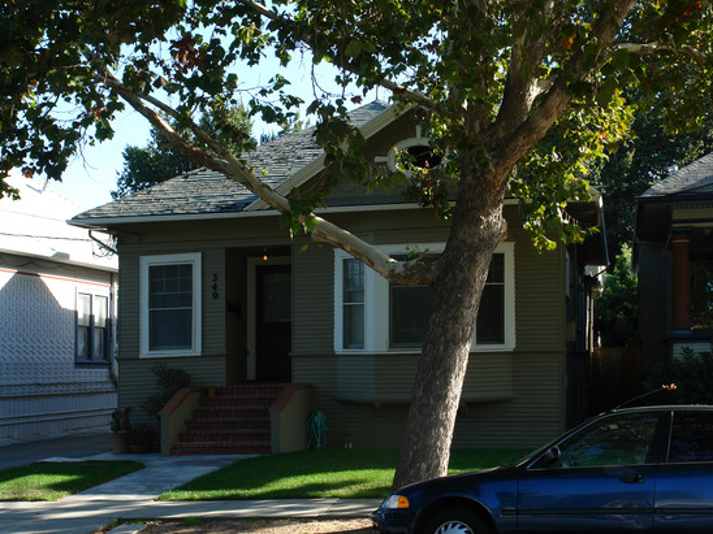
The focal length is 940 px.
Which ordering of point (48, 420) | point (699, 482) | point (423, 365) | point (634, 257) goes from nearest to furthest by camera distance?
1. point (699, 482)
2. point (423, 365)
3. point (48, 420)
4. point (634, 257)

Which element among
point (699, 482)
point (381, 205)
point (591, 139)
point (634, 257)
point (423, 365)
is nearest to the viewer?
point (699, 482)

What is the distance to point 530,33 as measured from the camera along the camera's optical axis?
8.86 meters

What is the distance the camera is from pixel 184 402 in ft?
53.4

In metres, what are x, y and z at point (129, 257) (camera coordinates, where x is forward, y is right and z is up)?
(17.73, -4.30, 0.17)

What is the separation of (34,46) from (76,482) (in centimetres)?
625

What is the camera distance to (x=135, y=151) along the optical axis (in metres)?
37.5

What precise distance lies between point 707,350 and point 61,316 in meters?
13.9

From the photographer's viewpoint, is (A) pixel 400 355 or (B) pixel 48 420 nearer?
(A) pixel 400 355

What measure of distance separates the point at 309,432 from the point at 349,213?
12.5 ft

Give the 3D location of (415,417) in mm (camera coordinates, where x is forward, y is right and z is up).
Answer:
(9295, 583, -1489)

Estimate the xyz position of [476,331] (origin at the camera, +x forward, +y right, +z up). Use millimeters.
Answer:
(15621, 1991, -1077)

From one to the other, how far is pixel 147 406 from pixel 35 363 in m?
5.07

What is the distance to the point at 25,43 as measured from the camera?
9.66 meters

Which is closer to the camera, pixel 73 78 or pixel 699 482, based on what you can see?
pixel 699 482

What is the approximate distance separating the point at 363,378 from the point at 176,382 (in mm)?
3610

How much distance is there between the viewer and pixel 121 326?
1779 centimetres

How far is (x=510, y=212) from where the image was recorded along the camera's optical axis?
15.5 m

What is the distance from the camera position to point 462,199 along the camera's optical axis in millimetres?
9508

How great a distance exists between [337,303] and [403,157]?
3.66m

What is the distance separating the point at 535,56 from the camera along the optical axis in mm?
10134

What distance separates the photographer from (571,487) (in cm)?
766

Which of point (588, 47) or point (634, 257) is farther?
point (634, 257)
